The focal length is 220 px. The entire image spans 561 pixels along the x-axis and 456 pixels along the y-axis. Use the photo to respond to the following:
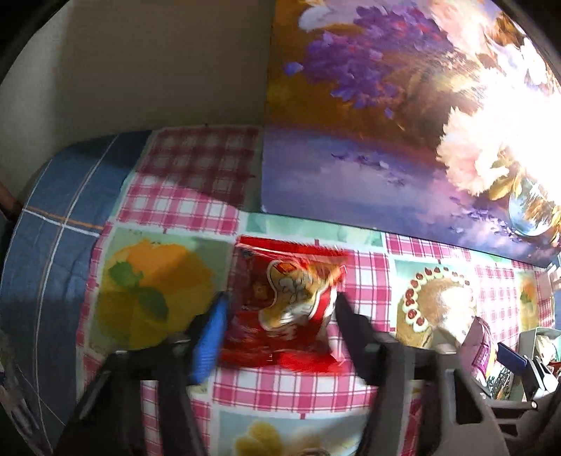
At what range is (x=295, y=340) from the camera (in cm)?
9.9

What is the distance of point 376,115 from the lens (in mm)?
100

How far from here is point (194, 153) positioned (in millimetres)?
198

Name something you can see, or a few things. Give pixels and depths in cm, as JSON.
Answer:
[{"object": "crumpled red snack packet", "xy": [291, 302], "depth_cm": 10.3}, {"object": "pink checked tablecloth", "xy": [368, 277], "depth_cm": 15.3}]

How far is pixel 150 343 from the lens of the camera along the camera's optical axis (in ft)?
0.404

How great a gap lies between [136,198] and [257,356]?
0.178 metres

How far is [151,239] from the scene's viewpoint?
0.514 ft

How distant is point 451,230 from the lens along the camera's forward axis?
0.156 m

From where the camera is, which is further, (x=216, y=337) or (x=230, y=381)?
(x=230, y=381)

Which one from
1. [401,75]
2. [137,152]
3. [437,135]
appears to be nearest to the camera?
[401,75]

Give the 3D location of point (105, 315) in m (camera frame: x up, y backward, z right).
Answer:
(-0.061, -0.126, -0.144)

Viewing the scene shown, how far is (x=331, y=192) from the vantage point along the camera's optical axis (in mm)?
148

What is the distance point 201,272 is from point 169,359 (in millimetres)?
92

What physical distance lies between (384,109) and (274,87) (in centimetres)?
6.4

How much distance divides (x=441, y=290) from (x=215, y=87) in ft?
0.987

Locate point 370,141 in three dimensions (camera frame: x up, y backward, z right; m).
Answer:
(0.061, -0.113, 0.056)

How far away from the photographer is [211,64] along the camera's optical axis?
0.154 m

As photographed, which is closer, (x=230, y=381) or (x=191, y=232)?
(x=230, y=381)
